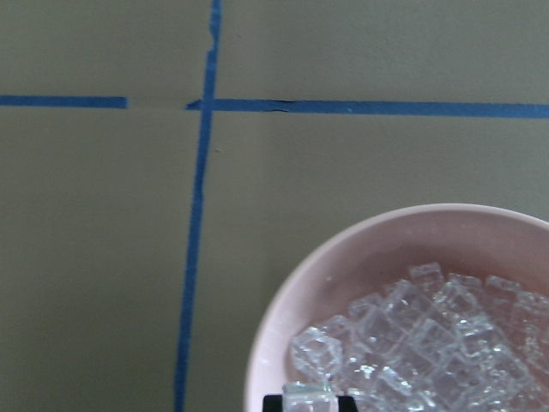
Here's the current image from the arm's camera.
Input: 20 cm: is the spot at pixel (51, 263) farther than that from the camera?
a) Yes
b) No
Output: a
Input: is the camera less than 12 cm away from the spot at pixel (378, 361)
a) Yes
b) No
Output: b
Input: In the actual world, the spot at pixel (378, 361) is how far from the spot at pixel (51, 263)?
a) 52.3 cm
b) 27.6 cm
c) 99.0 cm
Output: b
